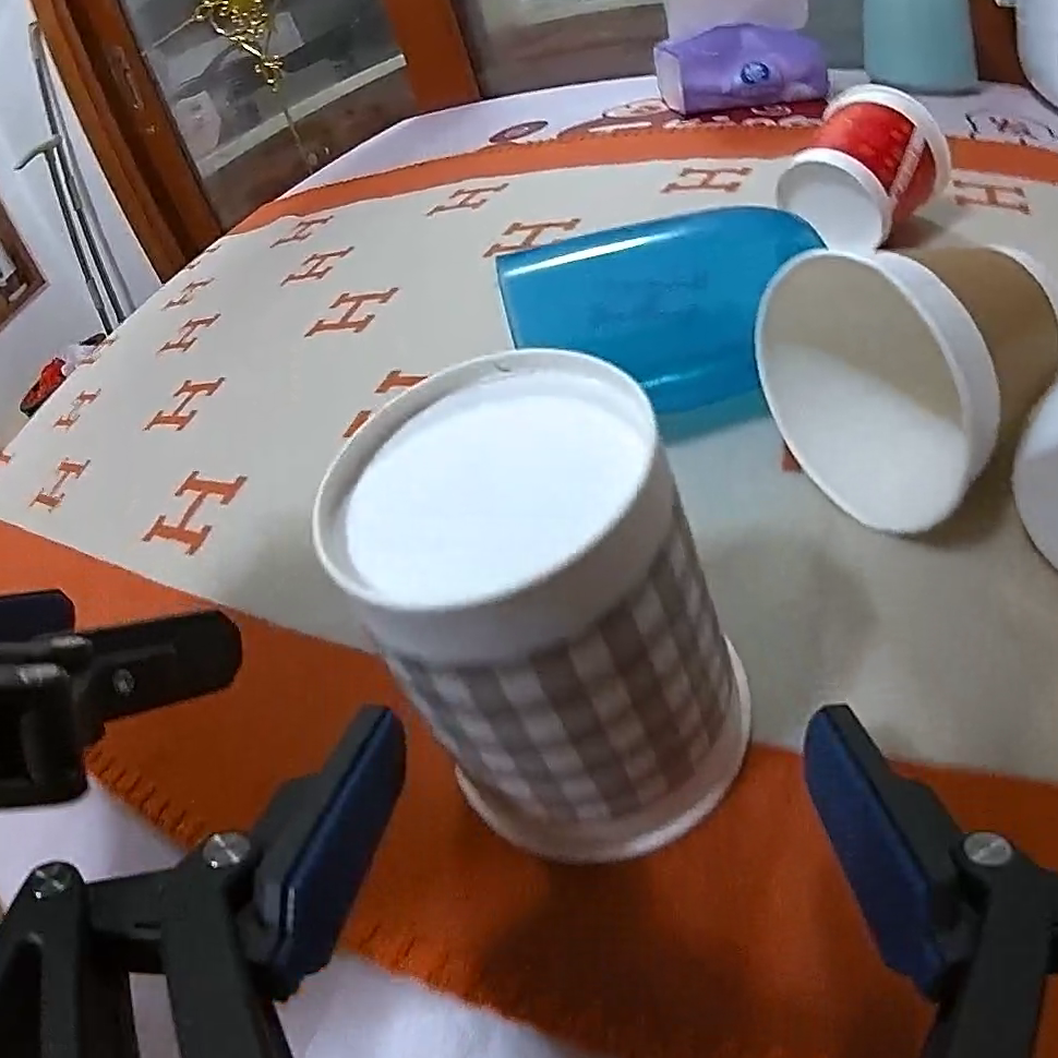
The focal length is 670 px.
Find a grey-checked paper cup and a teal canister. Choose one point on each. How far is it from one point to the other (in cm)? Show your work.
Grey-checked paper cup: at (557, 625), depth ≈ 8.2 cm
Teal canister: at (917, 32), depth ≈ 41.5 cm
Gap in the image plane ≈ 53.5 cm
Depth gap = 41.5 − 8.2 = 33.3 cm
Total distance = √(gap in the image plane² + depth gap²) = √(53.5² + 33.3²) = 63.0 cm
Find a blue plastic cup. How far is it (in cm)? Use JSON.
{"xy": [646, 309], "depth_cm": 18.2}
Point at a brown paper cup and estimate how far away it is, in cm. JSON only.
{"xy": [909, 374], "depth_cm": 14.0}
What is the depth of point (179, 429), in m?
0.301
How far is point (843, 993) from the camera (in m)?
0.102
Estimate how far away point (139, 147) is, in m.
0.898
